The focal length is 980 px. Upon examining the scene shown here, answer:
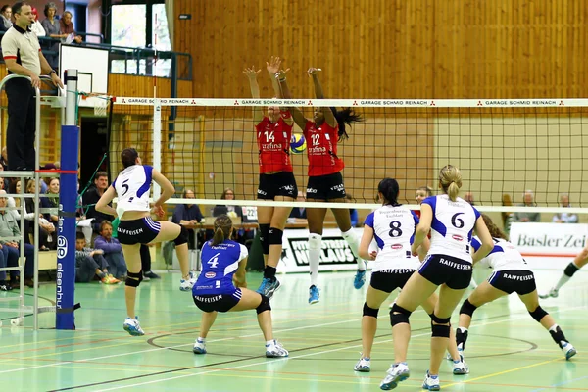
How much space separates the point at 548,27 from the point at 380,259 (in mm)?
18749

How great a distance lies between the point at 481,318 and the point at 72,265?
5.65 m

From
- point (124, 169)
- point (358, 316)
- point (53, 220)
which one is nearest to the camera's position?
point (124, 169)

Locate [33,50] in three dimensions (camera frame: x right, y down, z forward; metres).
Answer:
(-3.19, -1.79, 12.00)

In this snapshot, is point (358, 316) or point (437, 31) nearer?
point (358, 316)

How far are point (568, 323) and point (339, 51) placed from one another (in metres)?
15.4

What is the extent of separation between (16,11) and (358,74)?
1590 cm

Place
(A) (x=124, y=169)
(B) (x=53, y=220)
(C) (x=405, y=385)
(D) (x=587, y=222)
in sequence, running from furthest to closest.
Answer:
1. (D) (x=587, y=222)
2. (B) (x=53, y=220)
3. (A) (x=124, y=169)
4. (C) (x=405, y=385)

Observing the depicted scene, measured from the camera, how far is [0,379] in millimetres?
8352

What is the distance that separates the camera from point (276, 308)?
1474 cm

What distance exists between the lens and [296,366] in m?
9.23

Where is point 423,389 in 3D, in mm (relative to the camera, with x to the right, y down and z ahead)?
(1064, 1586, 8008)

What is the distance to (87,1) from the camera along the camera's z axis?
2828 centimetres

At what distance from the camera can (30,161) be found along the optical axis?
12.2 m

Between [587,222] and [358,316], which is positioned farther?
[587,222]

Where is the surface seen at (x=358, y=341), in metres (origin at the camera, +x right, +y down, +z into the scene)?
(0.73, 1.66, 11.16)

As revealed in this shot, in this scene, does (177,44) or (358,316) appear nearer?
(358,316)

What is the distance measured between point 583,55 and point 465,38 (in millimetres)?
3100

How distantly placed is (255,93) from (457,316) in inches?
175

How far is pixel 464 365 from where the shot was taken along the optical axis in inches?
343

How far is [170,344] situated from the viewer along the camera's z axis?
35.0 ft

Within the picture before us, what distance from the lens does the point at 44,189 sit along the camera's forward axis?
58.1ft

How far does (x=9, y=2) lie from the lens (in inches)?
1062
